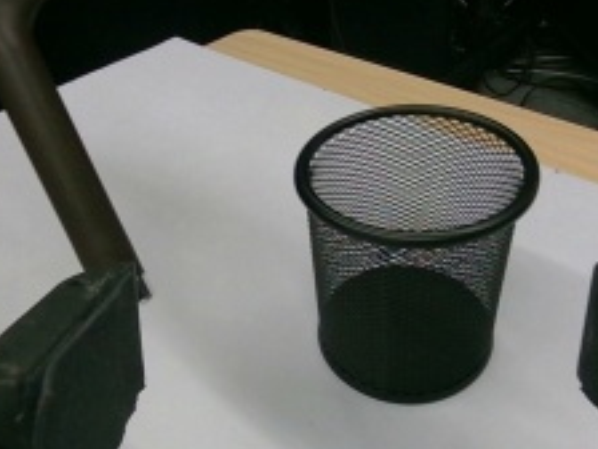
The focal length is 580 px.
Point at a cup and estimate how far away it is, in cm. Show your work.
Pixel: (417, 172)
Opposite edges: (417, 105), (417, 402)
Size in the image = 402 - 105 = 297 px
Physical size ≈ 12.7 cm
Depth = focal length · physical size / size in the image = 580 · 12.7 / 297 = 24.8 cm
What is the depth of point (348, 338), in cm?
24.3
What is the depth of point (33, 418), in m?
0.062
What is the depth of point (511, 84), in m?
1.742
